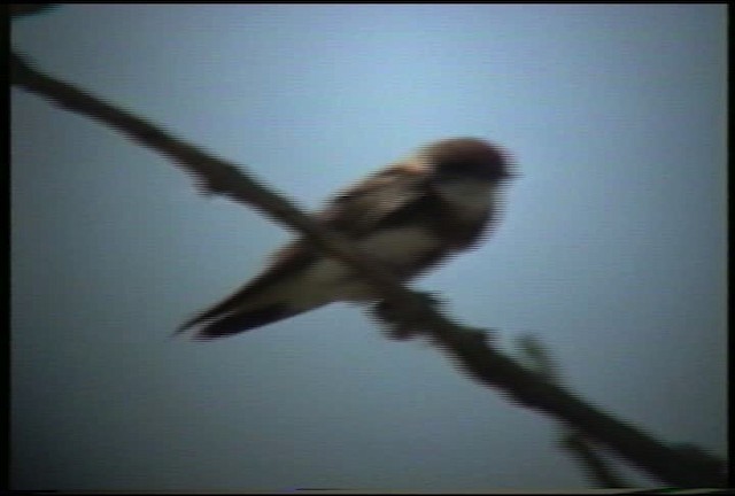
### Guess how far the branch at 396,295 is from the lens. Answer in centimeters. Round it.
Somewhere near 32 cm.

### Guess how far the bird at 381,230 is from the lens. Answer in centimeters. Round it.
Somewhere near 33 cm.

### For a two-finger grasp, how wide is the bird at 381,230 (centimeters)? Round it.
Somewhere near 3 cm.

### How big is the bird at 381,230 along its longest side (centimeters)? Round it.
I'd say 12 cm.

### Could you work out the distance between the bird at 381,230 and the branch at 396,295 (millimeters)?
About 23 mm.

